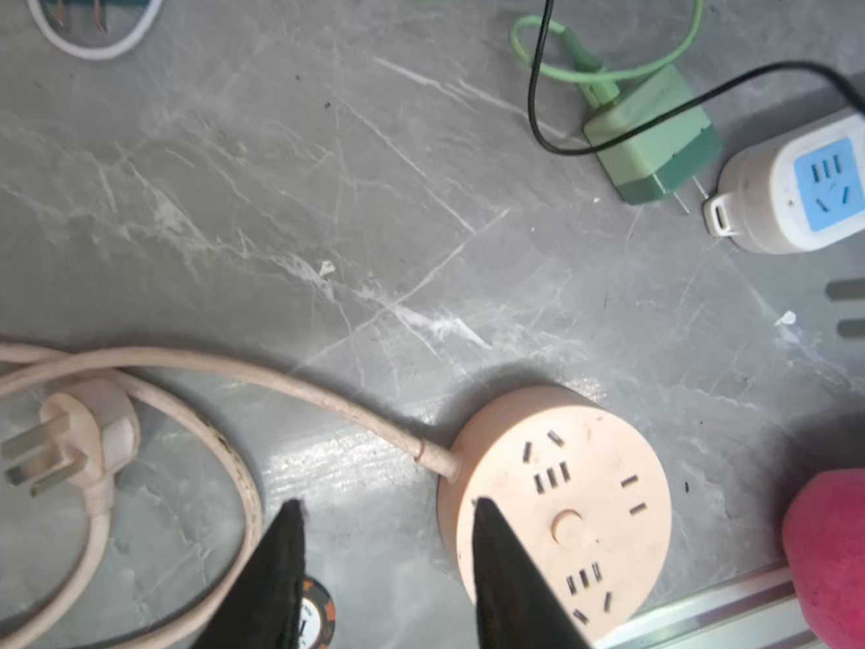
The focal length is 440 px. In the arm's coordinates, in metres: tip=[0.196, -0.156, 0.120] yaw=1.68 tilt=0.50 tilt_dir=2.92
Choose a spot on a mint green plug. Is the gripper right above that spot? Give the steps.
Mint green plug: at (654, 135)
Where the gripper would land: (353, 398)
Gap right in the picture ≈ 0.131 m
Gap up in the picture ≈ 0.106 m
Picture right, in the arm's axes = (cos(yaw), sin(yaw)) = (cos(1.68), sin(1.68)) = (-0.109, 0.994)
Picture up, in the arm's axes = (-sin(yaw), cos(yaw)) = (-0.994, -0.109)
Move = gap right × picture right + gap up × picture up = 0.131 × (-0.109, 0.994) + 0.106 × (-0.994, -0.109) = (-0.120, 0.119) m
Target = tip + move = (0.196, -0.156) + (-0.120, 0.119) = (0.076, -0.037) m
Length of the move = √((-0.120)² + 0.119²) = 0.169 m
Lined up (within 0.02 m)? 0.169 ≥ 0.02, so no
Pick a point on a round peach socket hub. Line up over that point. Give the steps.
Round peach socket hub: at (592, 485)
Where the gripper would land: (353, 398)
Gap right in the picture ≈ 0.103 m
Gap up in the picture ≈ -0.036 m
Picture right, in the arm's axes = (cos(yaw), sin(yaw)) = (cos(1.68), sin(1.68)) = (-0.109, 0.994)
Picture up, in the arm's axes = (-sin(yaw), cos(yaw)) = (-0.994, -0.109)
Move = gap right × picture right + gap up × picture up = 0.103 × (-0.109, 0.994) + (-0.036) × (-0.994, -0.109) = (0.025, 0.106) m
Target = tip + move = (0.196, -0.156) + (0.025, 0.106) = (0.221, -0.050) m
Length of the move = √(0.025² + 0.106²) = 0.109 m
Lined up already (within 0.02 m)? 0.109 ≥ 0.02, so no
